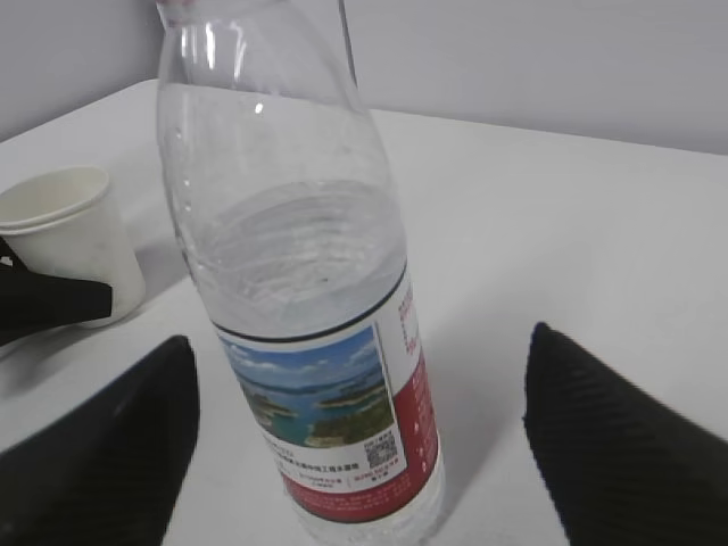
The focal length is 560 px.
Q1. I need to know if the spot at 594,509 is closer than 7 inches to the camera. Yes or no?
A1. yes

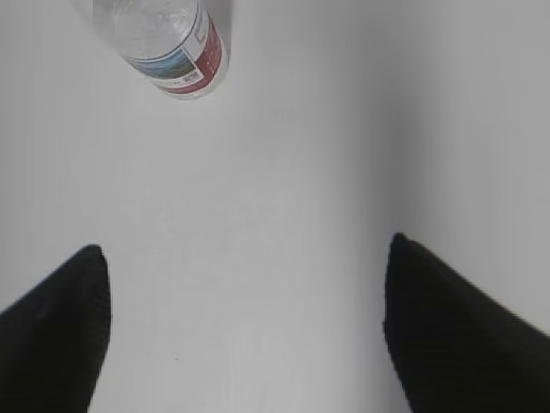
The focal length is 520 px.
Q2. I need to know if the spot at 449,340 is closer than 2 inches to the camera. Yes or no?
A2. no

